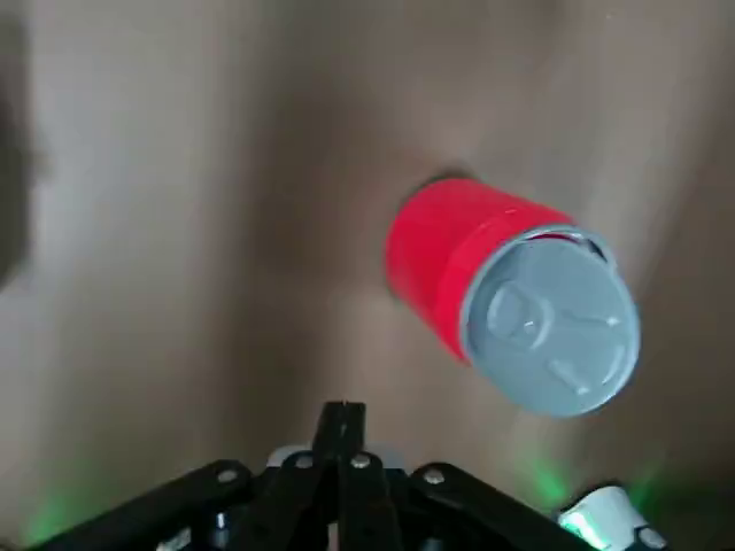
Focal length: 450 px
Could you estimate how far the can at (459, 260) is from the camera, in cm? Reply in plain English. The can at (459, 260) has a depth from the camera of 39.6 centimetres.
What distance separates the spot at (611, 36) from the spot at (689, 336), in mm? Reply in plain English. The vector from the spot at (611, 36) to the spot at (689, 336) has a length of 542 millimetres.
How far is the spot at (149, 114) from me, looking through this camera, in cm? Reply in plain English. From where the picture was taken, the spot at (149, 114) is about 44.5 centimetres away.
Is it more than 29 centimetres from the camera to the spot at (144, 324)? yes
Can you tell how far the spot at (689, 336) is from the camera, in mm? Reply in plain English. The depth of the spot at (689, 336) is 788 millimetres.
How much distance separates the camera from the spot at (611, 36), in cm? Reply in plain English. The range from the camera to the spot at (611, 36) is 54.8 centimetres.
